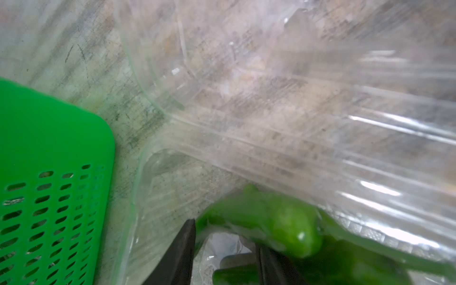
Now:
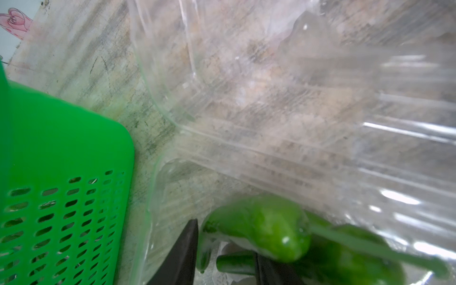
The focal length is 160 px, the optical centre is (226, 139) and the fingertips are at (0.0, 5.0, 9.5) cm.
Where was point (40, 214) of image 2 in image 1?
[6, 211]
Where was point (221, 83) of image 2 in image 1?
[205, 76]
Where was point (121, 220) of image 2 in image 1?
[102, 217]
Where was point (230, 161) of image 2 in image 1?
[219, 151]
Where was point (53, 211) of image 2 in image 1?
[21, 207]
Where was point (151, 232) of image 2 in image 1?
[136, 225]
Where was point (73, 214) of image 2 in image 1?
[44, 211]
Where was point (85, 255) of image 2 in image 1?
[59, 254]
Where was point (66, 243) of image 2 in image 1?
[37, 242]
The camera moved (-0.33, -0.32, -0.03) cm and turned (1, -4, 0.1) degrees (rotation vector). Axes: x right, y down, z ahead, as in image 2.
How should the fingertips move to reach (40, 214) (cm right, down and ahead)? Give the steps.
In image 1: (6, 211)
Lens distortion: small
Corrected for the turn = (6, 211) rotated by (-1, 4, -0.1) degrees = (34, 208)
Disparity in x = 34 - 40 = -6 px, too small to triangulate
Depth ~ 9.2 cm
Right of the camera ~ -10.6 cm
Down from the camera ~ 4.1 cm
From the fingertips = (right, down, depth) - fingertips = (-10.6, 4.1, 9.2) - (0.0, 5.0, 9.5) = (-10.6, -0.9, -0.3) cm
Between the fingers? no
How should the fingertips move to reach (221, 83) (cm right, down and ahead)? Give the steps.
In image 1: (205, 76)
Lens distortion: small
Corrected for the turn = (205, 76) rotated by (-1, 4, -0.1) degrees = (216, 80)
Disparity in x = 216 - 221 = -5 px, too small to triangulate
Depth ~ 12.6 cm
Right of the camera ~ -0.4 cm
Down from the camera ~ -4.1 cm
From the fingertips = (right, down, depth) - fingertips = (-0.4, -4.1, 12.6) - (0.0, 5.0, 9.5) = (-0.4, -9.1, 3.1) cm
Between the fingers? no
